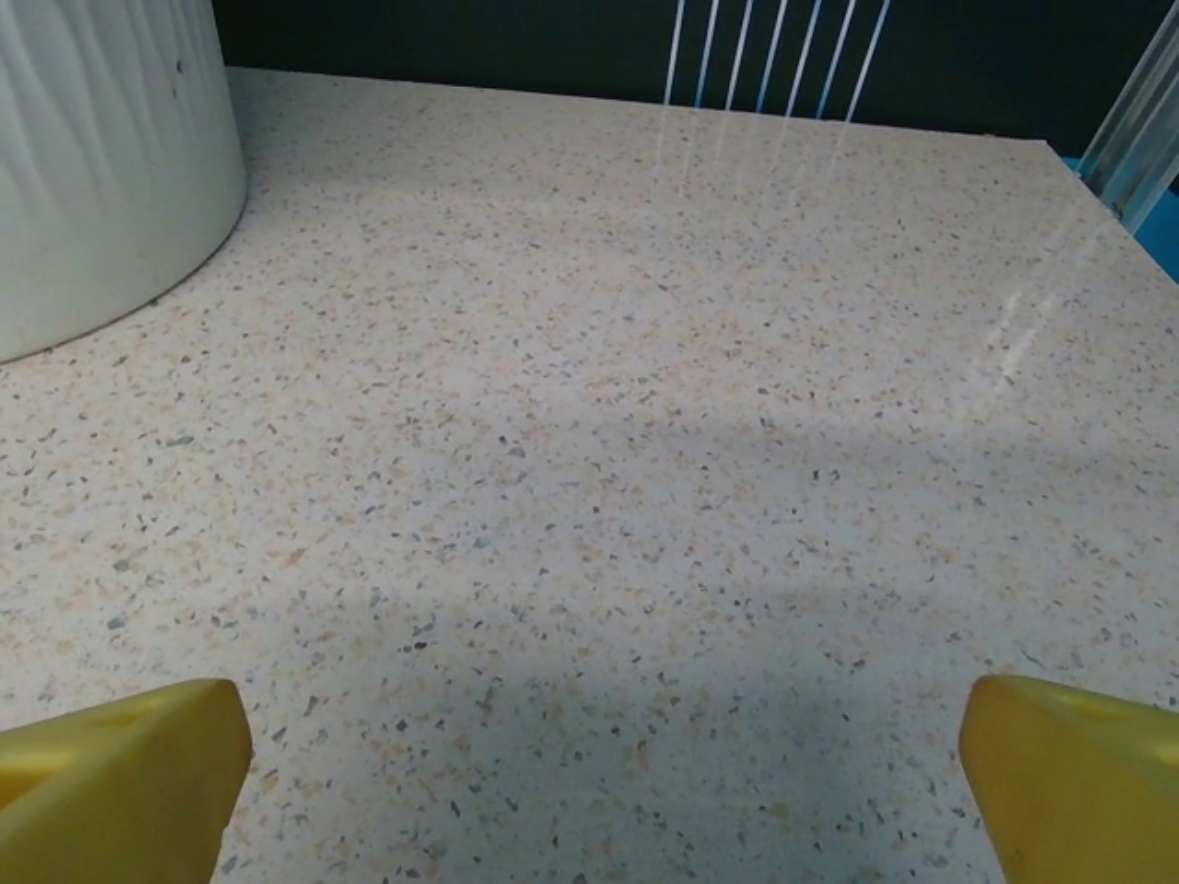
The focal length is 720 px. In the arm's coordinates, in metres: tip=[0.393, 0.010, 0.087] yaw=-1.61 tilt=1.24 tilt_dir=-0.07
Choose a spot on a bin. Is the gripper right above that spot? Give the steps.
Bin: pixel (102, 166)
Going straight down, the gripper lands at: (565, 878)
Offset right in the image ≈ -0.146 m
Offset up in the image ≈ 0.166 m
Image right, in the arm's axes = (cos(yaw), sin(yaw)) = (cos(-1.61), sin(-1.61)) = (-0.039, -0.999)
Image up, in the arm's axes = (-sin(yaw), cos(yaw)) = (0.999, -0.039)
Move = offset right · image right + offset up · image up = -0.146 · (-0.039, -0.999) + 0.166 · (0.999, -0.039) = (0.172, 0.139) m
Target = tip + move = (0.393, 0.010) + (0.172, 0.139) = (0.565, 0.149) m
Distance to move = √(0.172² + 0.139²) = 0.221 m
Lined up (within 0.02 m)? 0.221 ≥ 0.02, so no
